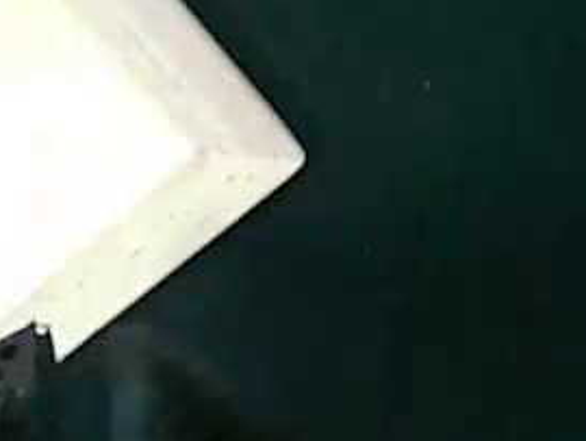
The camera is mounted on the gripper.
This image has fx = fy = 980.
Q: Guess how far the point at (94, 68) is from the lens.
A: 14.1 centimetres
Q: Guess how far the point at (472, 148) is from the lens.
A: 15.2 centimetres
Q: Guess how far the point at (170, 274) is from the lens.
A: 15.2 centimetres
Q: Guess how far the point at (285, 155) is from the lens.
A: 14.7 centimetres
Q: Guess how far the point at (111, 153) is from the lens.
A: 14.5 centimetres
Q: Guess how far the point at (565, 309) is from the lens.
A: 16.2 centimetres
